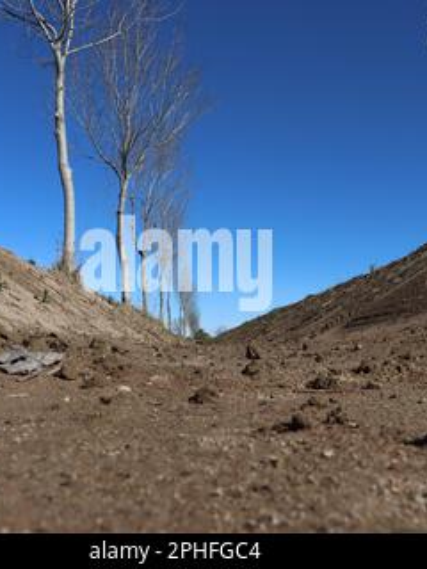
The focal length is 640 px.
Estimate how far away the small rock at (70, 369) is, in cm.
582.4
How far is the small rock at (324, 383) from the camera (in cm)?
590.6
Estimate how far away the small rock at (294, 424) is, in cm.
396.1
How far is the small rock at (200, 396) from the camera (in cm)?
514.1
